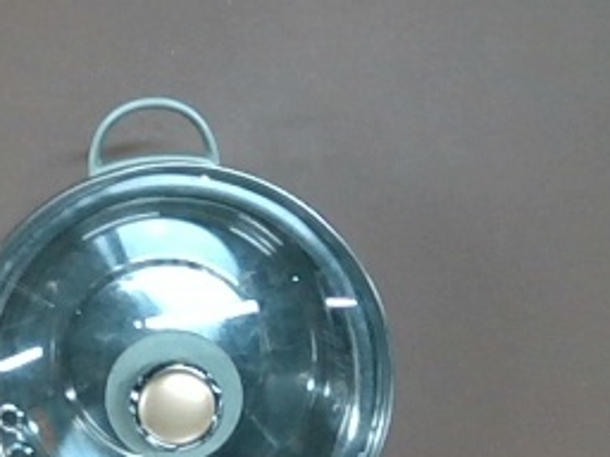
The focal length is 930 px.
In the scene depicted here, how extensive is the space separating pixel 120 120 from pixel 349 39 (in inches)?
6.20

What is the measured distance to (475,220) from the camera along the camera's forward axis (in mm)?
652

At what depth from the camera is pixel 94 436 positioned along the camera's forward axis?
1.768 ft

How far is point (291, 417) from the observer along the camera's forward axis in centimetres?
55.3

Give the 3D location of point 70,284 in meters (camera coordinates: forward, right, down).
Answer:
(0.543, -0.140, 0.033)

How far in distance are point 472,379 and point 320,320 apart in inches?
6.30

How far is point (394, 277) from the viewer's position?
64.3cm

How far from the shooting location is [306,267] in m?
0.54

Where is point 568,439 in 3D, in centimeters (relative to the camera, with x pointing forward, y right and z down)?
(66.5, 18.2, 14.9)

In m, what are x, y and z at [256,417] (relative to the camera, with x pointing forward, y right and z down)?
(0.557, -0.029, 0.115)

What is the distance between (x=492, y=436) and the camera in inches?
25.82

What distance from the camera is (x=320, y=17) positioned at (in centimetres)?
63.3

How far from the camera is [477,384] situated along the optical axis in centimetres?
65.4

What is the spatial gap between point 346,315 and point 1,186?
0.798ft

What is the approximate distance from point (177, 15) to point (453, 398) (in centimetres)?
31.7

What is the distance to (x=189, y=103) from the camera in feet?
2.03

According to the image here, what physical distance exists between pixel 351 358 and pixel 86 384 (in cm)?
16.2

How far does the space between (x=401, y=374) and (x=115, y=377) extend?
0.26 m
